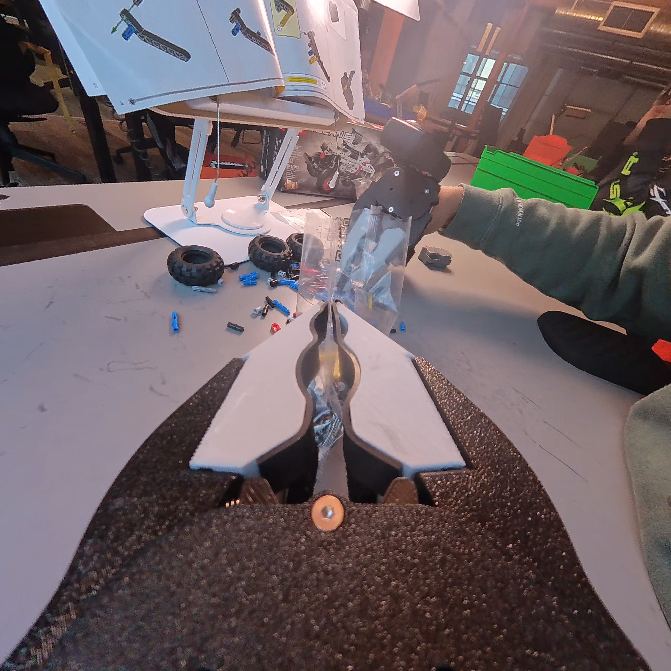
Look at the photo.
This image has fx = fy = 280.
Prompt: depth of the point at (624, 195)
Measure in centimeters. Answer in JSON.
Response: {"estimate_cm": 75.6}

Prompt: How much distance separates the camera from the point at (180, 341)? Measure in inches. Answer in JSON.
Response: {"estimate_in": 9.9}

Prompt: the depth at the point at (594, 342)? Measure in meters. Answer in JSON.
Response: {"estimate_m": 0.393}

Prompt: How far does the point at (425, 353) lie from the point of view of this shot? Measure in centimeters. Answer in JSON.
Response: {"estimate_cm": 32.3}

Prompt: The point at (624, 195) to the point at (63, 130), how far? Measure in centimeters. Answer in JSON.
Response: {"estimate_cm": 359.1}

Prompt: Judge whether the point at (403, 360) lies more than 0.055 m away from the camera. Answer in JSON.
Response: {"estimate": true}

